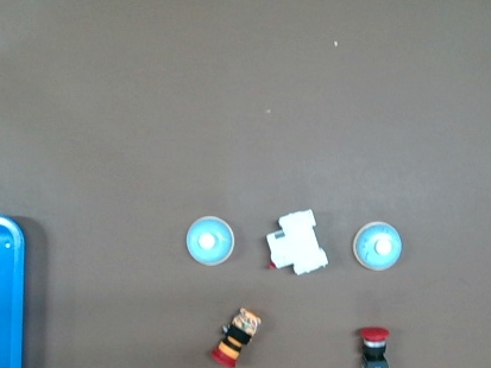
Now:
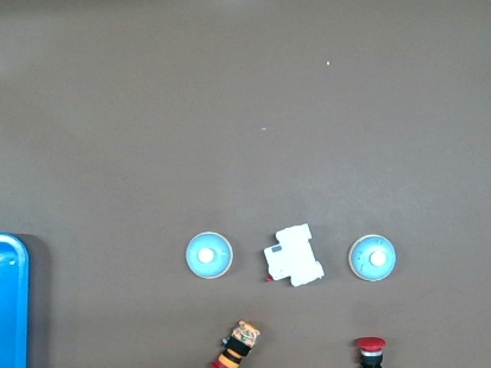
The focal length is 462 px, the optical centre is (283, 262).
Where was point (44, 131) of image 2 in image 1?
[41, 110]
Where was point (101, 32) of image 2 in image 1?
[100, 7]
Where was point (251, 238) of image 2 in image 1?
[253, 223]
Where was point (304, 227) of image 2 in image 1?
[309, 213]
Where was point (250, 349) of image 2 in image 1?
[250, 337]
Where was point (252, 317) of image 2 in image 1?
[253, 305]
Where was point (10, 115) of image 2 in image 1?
[5, 93]
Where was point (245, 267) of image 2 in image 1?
[247, 254]
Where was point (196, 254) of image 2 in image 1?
[197, 239]
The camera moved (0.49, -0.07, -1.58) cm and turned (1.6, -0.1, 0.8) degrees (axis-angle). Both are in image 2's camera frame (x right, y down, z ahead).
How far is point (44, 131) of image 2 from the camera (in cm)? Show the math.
Match in image 1: (41, 110)
Lens distortion: small
Without the rotation = (41, 110) rotated by (-1.6, 0.1, -0.8) degrees = (42, 128)
Parallax in y = 128 − 131 = -3 px, too small to triangulate
Estimated depth ≈ 63.6 cm
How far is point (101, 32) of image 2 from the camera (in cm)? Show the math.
Match in image 1: (100, 7)
Lens distortion: small
Without the rotation = (100, 7) rotated by (-1.6, 0.1, -0.8) degrees = (100, 26)
Parallax in y = 26 − 32 = -6 px, too small to triangulate
Estimated depth ≈ 63.2 cm
